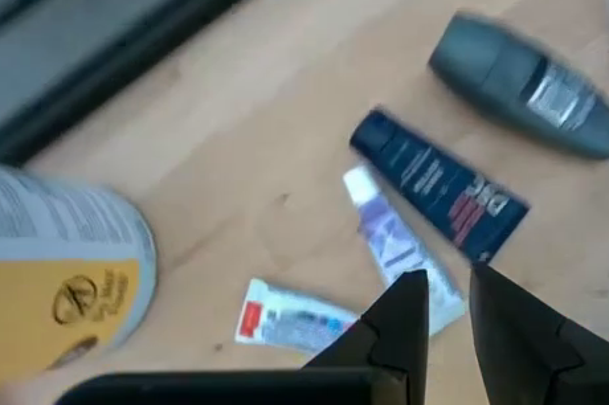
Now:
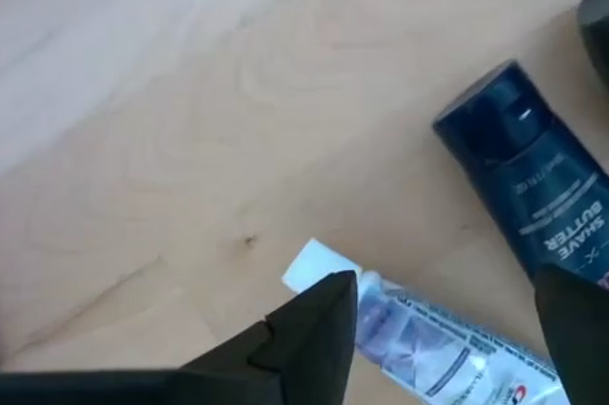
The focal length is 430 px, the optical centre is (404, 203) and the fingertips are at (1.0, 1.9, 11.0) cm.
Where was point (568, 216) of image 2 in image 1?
[420, 172]
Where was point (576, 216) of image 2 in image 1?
[425, 171]
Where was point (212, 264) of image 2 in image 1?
[267, 212]
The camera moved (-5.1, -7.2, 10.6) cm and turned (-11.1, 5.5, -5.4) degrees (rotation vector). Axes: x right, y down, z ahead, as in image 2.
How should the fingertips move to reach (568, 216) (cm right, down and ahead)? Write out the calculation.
Match in image 1: (420, 172)
Lens distortion: small
With the camera's turn undone = (420, 172) rotated by (11.1, -5.5, 5.4) degrees = (385, 86)
Shift in x = 385 - 568 = -183 px
Pixels from centre = 385 - 404 = -19 px
Depth = (focal length * move right - pixels from centre * move ahead) / shift = (430 * (-5.1) - (-19) * 10.6) / (-183) = (-2193 - (-201.4)) / (-183) = -1991.6 / (-183) = 10.9 cm
Right of the camera = (x - centre x) * depth / focal length = (568 - 404) * 10.9 / 430 = 4.2 cm
Down from the camera = (y - centre y) * depth / focal length = (216 - 203) * 10.9 / 430 = 0.3 cm
Offset = (right, down, depth) - fingertips = (4.2, 0.3, 10.9) - (1.0, 1.9, 11.0) = (3.2, -1.6, -0.1) cm
Between the fingers? maybe
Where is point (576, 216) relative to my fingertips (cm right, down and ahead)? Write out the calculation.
Match in image 1: (425, 171)
Lens distortion: small
With the camera's turn undone = (425, 171) rotated by (11.1, -5.5, 5.4) degrees = (391, 85)
Shift in x = 391 - 576 = -185 px
Pixels from centre = 391 - 404 = -13 px
Depth = (focal length * move right - pixels from centre * move ahead) / shift = (430 * (-5.1) - (-13) * 10.6) / (-185) = (-2193 - (-137.8)) / (-185) = -2055.2 / (-185) = 11.1 cm
Right of the camera = (x - centre x) * depth / focal length = (576 - 404) * 11.1 / 430 = 4.4 cm
Down from the camera = (y - centre y) * depth / focal length = (216 - 203) * 11.1 / 430 = 0.3 cm
Offset = (right, down, depth) - fingertips = (4.4, 0.3, 11.1) - (1.0, 1.9, 11.0) = (3.4, -1.6, 0.1) cm
Between the fingers? maybe
